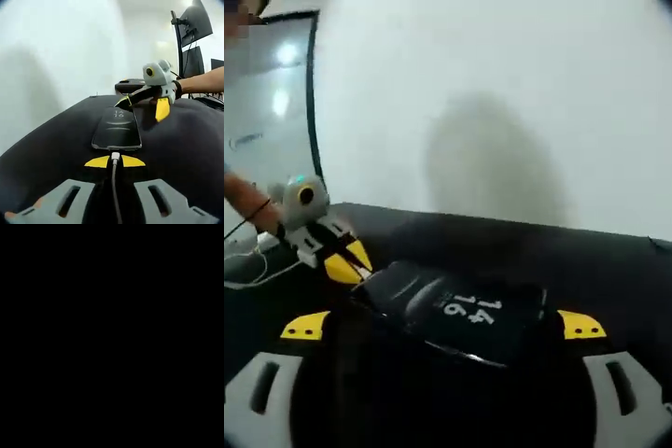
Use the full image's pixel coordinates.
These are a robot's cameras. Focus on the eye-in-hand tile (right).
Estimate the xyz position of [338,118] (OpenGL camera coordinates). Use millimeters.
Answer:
(-432, 416, -612)

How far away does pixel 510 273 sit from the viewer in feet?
0.56

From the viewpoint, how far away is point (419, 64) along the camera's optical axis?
0.30 m

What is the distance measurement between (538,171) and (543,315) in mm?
217

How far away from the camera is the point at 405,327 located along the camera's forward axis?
0.317ft

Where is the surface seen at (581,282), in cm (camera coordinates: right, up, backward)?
(10.9, -4.8, -12.9)

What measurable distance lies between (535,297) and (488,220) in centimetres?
23.1

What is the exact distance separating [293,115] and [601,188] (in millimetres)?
1381

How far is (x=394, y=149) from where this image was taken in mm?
442

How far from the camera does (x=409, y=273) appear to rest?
0.595 feet

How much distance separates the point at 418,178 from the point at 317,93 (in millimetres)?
960

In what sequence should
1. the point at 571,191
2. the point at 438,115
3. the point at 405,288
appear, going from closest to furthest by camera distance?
the point at 405,288
the point at 571,191
the point at 438,115

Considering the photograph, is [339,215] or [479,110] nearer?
[479,110]

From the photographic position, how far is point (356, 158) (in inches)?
23.63

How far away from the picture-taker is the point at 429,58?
0.28 m

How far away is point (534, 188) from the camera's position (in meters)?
0.26

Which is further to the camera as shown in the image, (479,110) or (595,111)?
(479,110)

